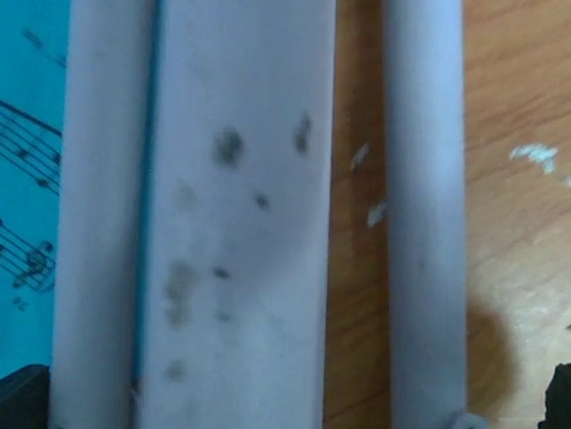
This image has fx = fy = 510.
(1) What's the depth to the spot at (0,45)?
Solution: 9.3 cm
(2) Estimate the true distance between the spot at (417,236) and the spot at (37,164).
Solution: 7.0 cm
(3) Looking at this photo, what's the depth of the spot at (440,11)?
Solution: 8.2 cm
